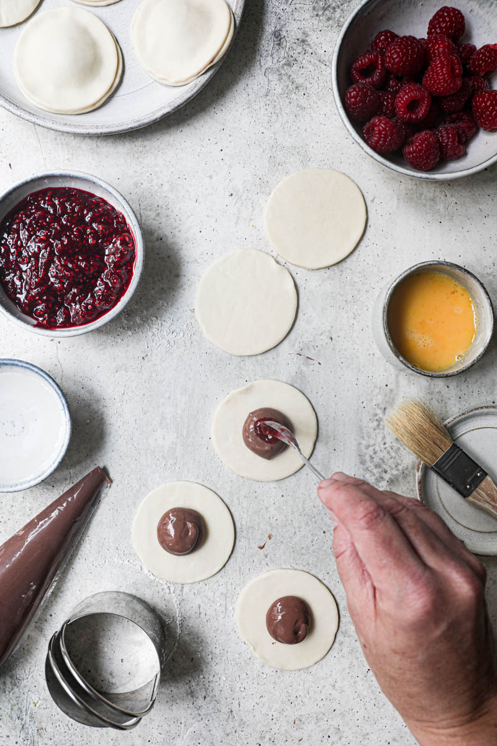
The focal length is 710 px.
Find the true width of the brush bristles. 1.1 inches
What's the grasp width for the round cookie cutter @ x=137, y=657? 2.9 inches
Do you know how wide the round pastry disc @ x=246, y=302 is? 2.8 inches
What gripper opening do I need for the brush ferrule? 0.9 inches
what's the real distance the pastry disc with chocolate dollop @ x=235, y=425 to the round pastry disc @ x=246, y=302 3.3 inches
how long is the brush bristles 1.7 inches
Grasp planning: width of the pastry disc with chocolate dollop @ x=235, y=425? 2.7 inches
Is the stack of pastry disc @ x=67, y=61 more than 2 inches wide, edge to edge? yes
